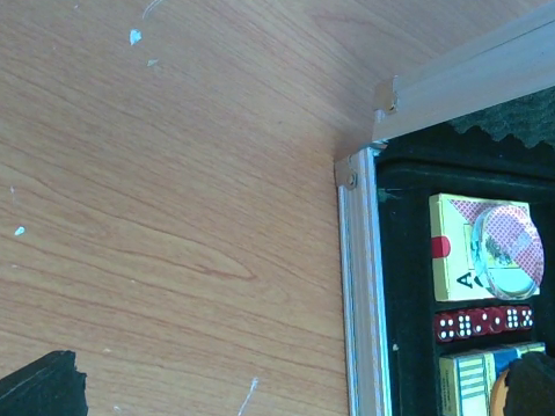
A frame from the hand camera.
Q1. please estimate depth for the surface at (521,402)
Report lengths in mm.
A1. 86

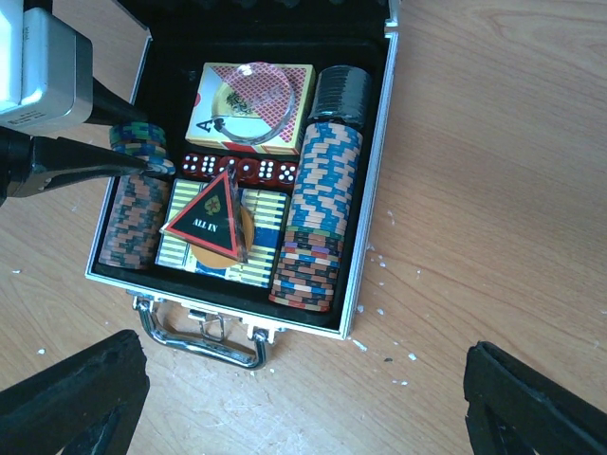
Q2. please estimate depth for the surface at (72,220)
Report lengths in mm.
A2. 338

